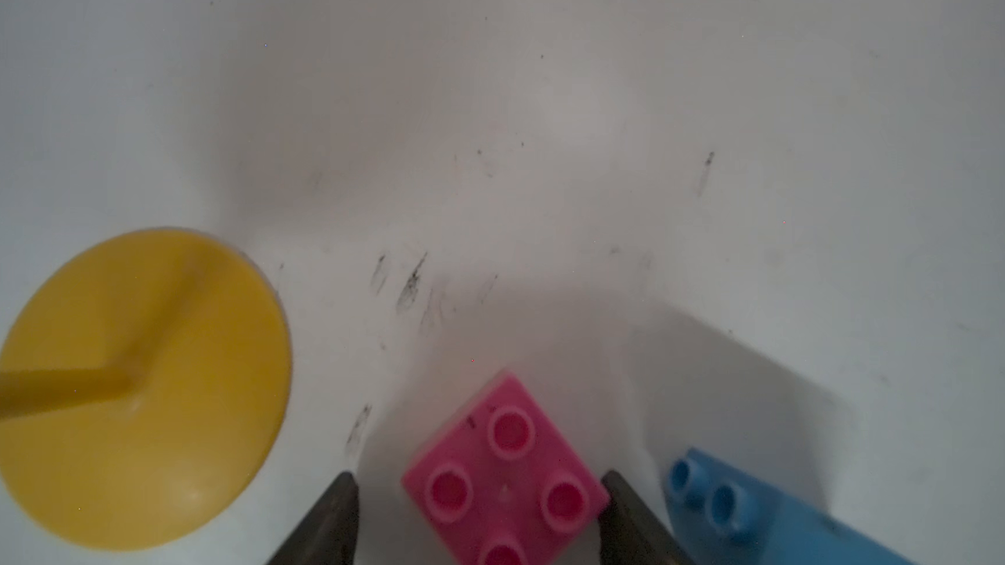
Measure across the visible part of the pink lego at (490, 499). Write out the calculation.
Physical size ≈ 3.2 cm
Edge pixels: (441, 539), (565, 441)
Apparent size = √((565 - 441)² + (539 - 441)²) = 158 px
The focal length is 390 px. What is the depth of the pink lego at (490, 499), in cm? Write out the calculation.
Depth = focal length × physical size / apparent size = 390 × 3.2 / 158 = 7.9 cm
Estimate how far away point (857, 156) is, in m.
0.114
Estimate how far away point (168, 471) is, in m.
0.096
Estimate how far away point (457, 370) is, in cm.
10.3
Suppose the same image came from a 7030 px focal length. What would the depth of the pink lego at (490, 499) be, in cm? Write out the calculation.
Depth = focal length × physical size / apparent size = 7030 × 3.2 / 158 = 142.4 cm
